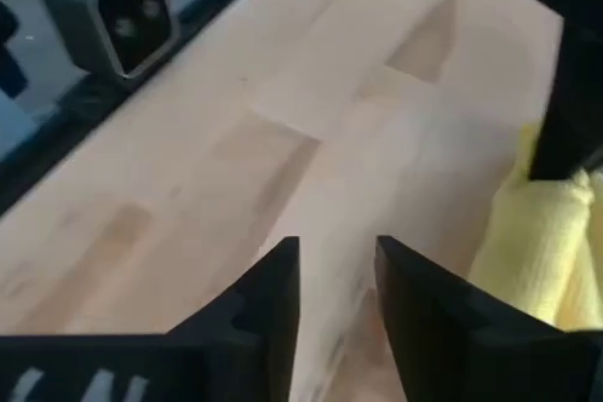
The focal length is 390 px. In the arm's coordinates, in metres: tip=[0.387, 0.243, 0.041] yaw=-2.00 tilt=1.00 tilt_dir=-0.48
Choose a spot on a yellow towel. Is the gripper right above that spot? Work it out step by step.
Yellow towel: at (581, 256)
Where the gripper would land: (319, 306)
Offset right in the picture ≈ 0.111 m
Offset up in the picture ≈ 0.023 m
Picture right, in the arm's axes = (cos(yaw), sin(yaw)) = (cos(-2.00), sin(-2.00)) = (-0.416, -0.909)
Picture up, in the arm's axes = (-sin(yaw), cos(yaw)) = (0.909, -0.416)
Move = offset right × picture right + offset up × picture up = 0.111 × (-0.416, -0.909) + 0.023 × (0.909, -0.416) = (-0.025, -0.110) m
Target = tip + move = (0.387, 0.243) + (-0.025, -0.110) = (0.362, 0.133) m
Length of the move = √((-0.025)² + (-0.110)²) = 0.113 m
Lined up (within 0.02 m)? 0.113 ≥ 0.02, so no
